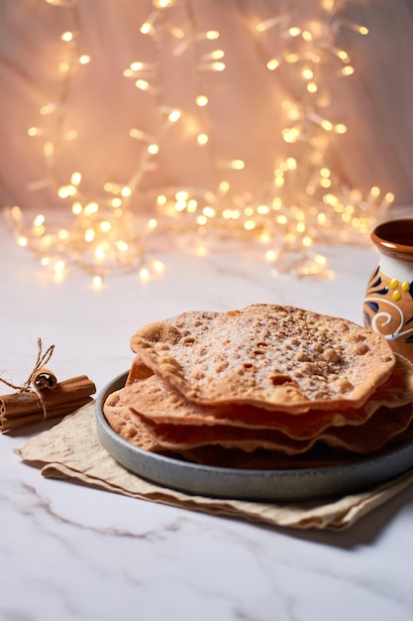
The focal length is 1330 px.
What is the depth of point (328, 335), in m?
0.947
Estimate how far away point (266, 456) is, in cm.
86.6
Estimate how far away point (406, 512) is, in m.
0.859
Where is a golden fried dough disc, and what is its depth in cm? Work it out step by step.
Location: (267, 357)
Edges: (131, 345), (392, 367)
Size in pixels = sqrt((392 - 131)**2 + (367 - 345)**2) = 262 px
Real size ~ 18.0 cm
Depth = focal length * real size / size in pixels = 1330 * 18.0 / 262 = 91.4 cm
